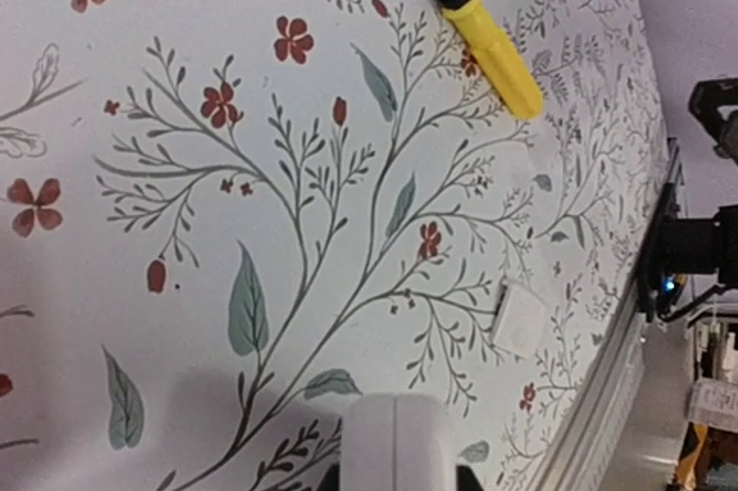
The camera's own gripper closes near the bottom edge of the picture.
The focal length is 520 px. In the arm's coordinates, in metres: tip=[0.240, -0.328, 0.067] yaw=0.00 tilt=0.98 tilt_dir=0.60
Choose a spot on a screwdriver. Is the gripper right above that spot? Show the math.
Screwdriver: pixel (491, 48)
Going straight down, the gripper lands at: (222, 411)
Error right in the picture ~ 0.126 m
Error up in the picture ~ 0.136 m
Picture right, in the arm's axes = (cos(yaw), sin(yaw)) = (cos(0.00), sin(0.00)) = (1.000, 0.000)
Picture up, in the arm's axes = (-sin(yaw), cos(yaw)) = (0.000, 1.000)
Move = error right * picture right + error up * picture up = 0.126 * (1.000, 0.000) + 0.136 * (0.000, 1.000) = (0.126, 0.136) m
Target = tip + move = (0.240, -0.328) + (0.126, 0.136) = (0.366, -0.192) m
Distance to move = sqrt(0.126**2 + 0.136**2) = 0.185 m
Lined up (within 0.02 m)? 0.185 >= 0.02, so no
